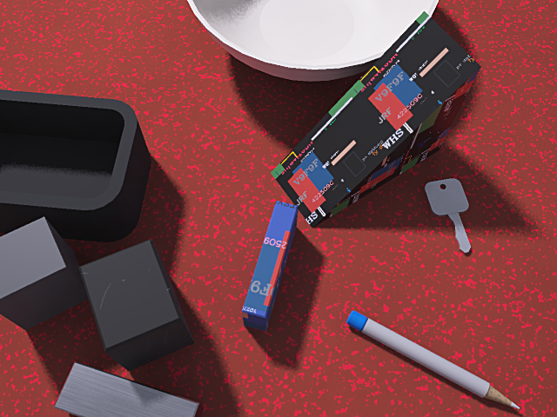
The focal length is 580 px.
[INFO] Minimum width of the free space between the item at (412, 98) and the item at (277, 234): 0.8 centimeters
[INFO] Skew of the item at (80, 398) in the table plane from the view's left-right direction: 17 deg
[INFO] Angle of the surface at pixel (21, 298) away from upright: 0 deg
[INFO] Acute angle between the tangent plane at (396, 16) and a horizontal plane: 45 deg
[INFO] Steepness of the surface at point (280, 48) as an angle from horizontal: 1 deg
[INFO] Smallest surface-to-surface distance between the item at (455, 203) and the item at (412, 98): 1.6 centimeters
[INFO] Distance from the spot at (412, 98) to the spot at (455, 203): 8.0 centimeters
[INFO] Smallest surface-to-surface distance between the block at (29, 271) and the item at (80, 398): 3.8 centimeters
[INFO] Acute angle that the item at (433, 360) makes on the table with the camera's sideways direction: 29 deg
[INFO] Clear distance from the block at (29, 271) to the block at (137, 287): 0.7 centimeters
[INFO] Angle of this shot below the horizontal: 64 deg
